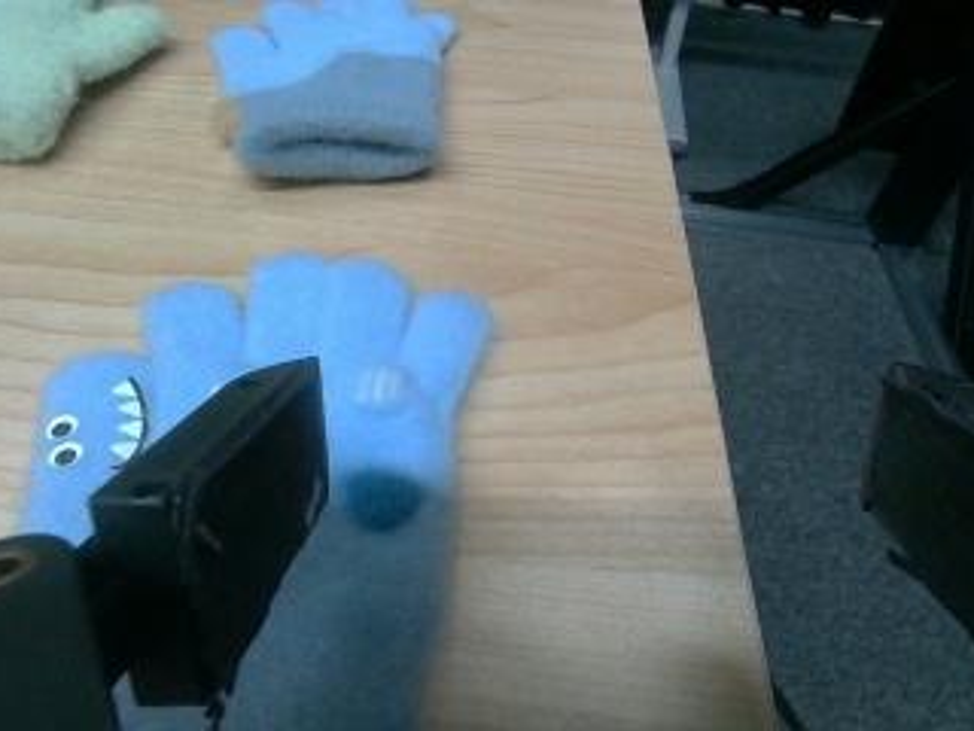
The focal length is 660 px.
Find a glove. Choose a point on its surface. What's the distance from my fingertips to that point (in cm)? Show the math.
Where the fingertips would meet: pixel (580, 403), depth ≈ 11.2 cm
Glove: pixel (330, 77), depth ≈ 21.2 cm
Forward = object depth − fingertip depth = 21.2 − 11.2 = 10.0 cm
Right of the fingertips ≈ -7.3 cm
Down from the fingertips ≈ -9.9 cm
Distance = √(forward² + right² + down²) = √(10.0² + (-7.3)² + (-9.9)²) = 15.9 cm
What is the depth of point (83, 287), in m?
0.16
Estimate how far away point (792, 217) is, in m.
1.27
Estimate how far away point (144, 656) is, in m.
0.06
